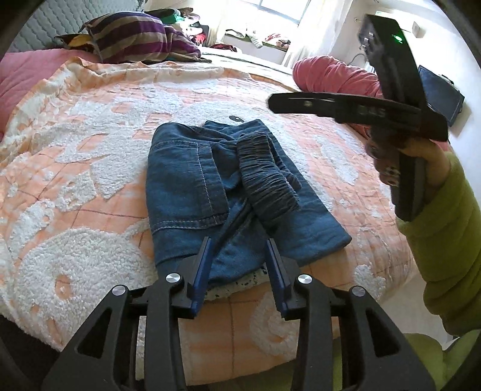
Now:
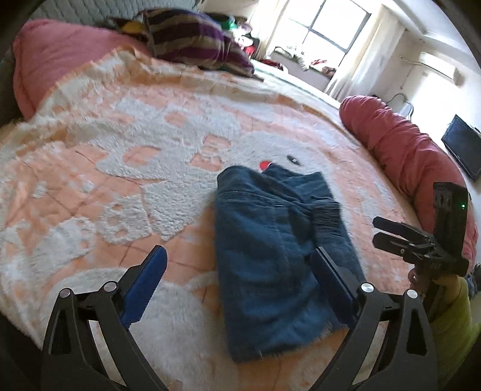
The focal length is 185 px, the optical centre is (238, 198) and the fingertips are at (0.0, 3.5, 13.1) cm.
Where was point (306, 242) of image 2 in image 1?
[232, 175]
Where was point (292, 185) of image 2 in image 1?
[226, 132]
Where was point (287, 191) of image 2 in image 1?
[215, 135]
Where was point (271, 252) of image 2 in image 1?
[192, 186]
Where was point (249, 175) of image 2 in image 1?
[176, 128]
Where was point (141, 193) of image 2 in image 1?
[90, 168]
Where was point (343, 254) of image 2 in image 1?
[270, 174]
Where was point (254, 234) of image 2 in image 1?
[176, 172]
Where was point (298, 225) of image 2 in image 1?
[223, 160]
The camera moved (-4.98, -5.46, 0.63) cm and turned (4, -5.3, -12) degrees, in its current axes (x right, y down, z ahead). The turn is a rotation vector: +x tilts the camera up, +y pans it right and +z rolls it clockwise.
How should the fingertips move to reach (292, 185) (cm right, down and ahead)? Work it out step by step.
In image 1: (226, 132)
Lens distortion: small
Without the rotation = (226, 132) rotated by (-4, 5.3, 12) degrees = (255, 147)
Disparity in y = 147 − 185 = -38 px
Pixels from centre = 147 − 198 = -51 px
Depth = (focal length × move down − pixels from centre × move ahead) ÷ disparity = (185 × (-5.46) − (-51) × 0.63) ÷ (-38) = (-1010.1 − (-32.13)) ÷ (-38) = -977.97 ÷ (-38) = 25.7 cm
Right of the camera = (x − centre x) × depth ÷ focal length = (292 − 238) × 25.7 ÷ 185 = 7.5 cm
Down from the camera = (y − centre y) × depth ÷ focal length = (185 − 198) × 25.7 ÷ 185 = -1.8 cm
Offset = (right, down, depth) − fingertips = (7.5, -1.8, 25.7) − (0.0, 3.5, 13.1) = (7.5, -5.3, 12.6) cm
Between the fingers? no
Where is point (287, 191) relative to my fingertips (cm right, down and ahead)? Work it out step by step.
In image 1: (215, 135)
Lens distortion: small
Without the rotation = (215, 135) rotated by (-4, 5.3, 12) degrees = (244, 148)
Disparity in x = 244 − 287 = -43 px
Pixels from centre = 244 − 238 = 6 px
Depth = (focal length × move right − pixels from centre × move ahead) ÷ disparity = (185 × (-4.98) − 6 × 0.63) ÷ (-43) = (-921.3 − 3.78) ÷ (-43) = -925.08 ÷ (-43) = 21.5 cm
Right of the camera = (x − centre x) × depth ÷ focal length = (287 − 238) × 21.5 ÷ 185 = 5.7 cm
Down from the camera = (y − centre y) × depth ÷ focal length = (191 − 198) × 21.5 ÷ 185 = -0.8 cm
Offset = (right, down, depth) − fingertips = (5.7, -0.8, 21.5) − (0.0, 3.5, 13.1) = (5.7, -4.3, 8.4) cm
Between the fingers? no
